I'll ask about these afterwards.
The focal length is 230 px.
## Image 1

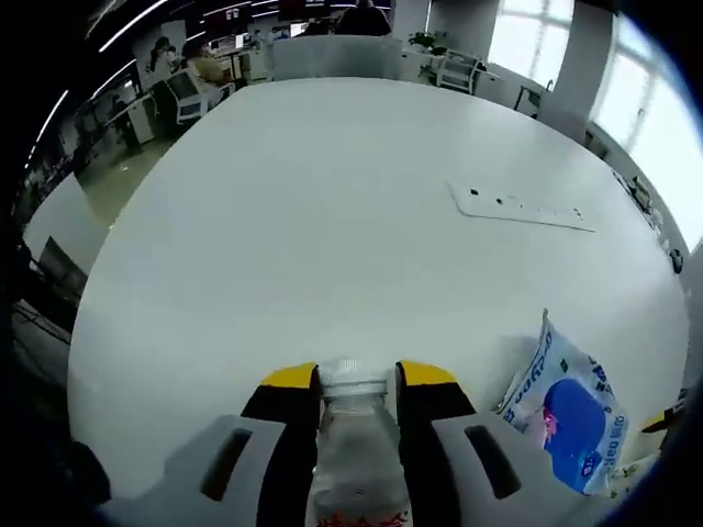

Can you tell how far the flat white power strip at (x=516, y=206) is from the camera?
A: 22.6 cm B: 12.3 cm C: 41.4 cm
A: 22.6 cm
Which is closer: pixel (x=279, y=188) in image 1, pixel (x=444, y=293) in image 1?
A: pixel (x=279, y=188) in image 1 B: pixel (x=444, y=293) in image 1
B: pixel (x=444, y=293) in image 1
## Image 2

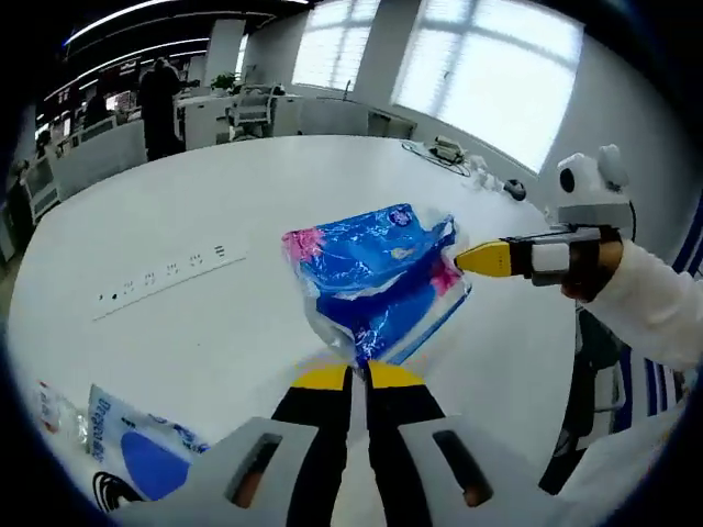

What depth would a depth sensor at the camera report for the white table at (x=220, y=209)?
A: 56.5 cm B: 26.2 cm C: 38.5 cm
C: 38.5 cm
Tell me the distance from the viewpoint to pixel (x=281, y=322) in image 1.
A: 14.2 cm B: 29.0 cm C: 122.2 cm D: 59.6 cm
A: 14.2 cm
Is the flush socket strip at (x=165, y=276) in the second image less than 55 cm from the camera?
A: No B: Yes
B: Yes
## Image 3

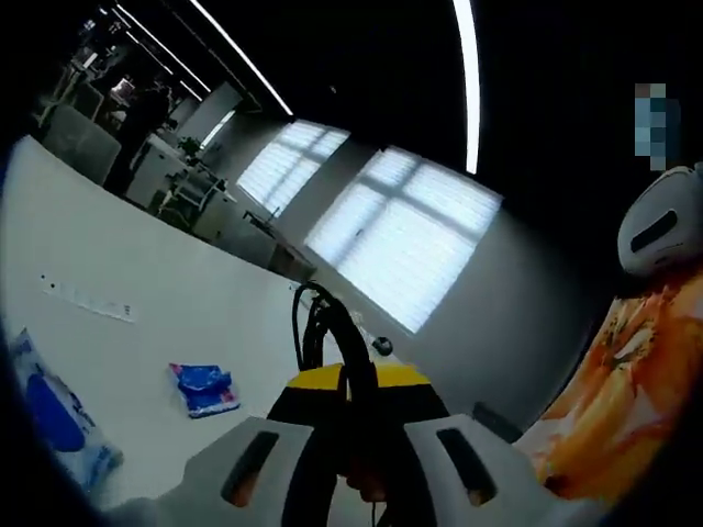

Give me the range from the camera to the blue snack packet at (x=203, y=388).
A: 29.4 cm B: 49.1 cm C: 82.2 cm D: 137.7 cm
A: 29.4 cm
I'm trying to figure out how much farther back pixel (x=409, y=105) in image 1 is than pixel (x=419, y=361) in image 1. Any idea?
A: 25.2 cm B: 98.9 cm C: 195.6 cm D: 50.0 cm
A: 25.2 cm
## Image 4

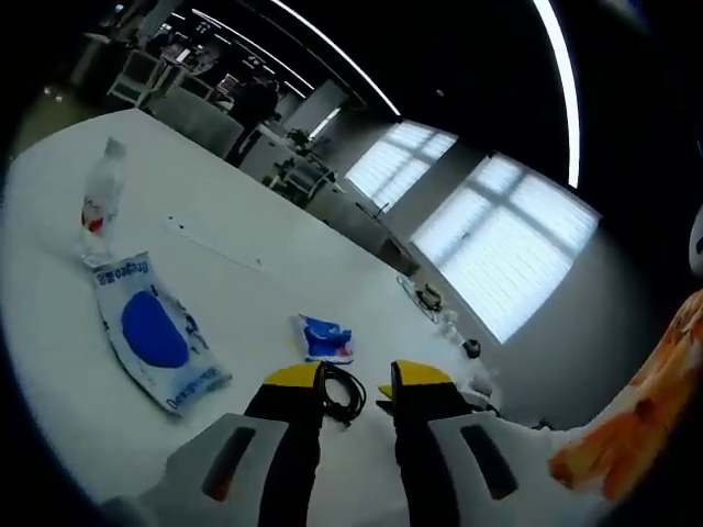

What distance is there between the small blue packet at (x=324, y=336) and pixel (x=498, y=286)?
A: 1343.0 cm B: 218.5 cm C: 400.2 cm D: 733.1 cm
B: 218.5 cm
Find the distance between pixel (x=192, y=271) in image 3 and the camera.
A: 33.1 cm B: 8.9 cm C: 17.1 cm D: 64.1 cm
D: 64.1 cm
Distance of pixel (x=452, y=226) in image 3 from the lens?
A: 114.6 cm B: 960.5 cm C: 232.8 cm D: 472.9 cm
C: 232.8 cm
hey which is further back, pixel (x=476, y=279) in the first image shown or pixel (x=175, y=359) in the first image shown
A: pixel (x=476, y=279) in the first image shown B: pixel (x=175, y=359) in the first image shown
A: pixel (x=476, y=279) in the first image shown
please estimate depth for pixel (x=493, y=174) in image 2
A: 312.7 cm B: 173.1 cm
B: 173.1 cm
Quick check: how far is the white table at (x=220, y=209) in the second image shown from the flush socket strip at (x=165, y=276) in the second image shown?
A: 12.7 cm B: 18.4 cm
B: 18.4 cm
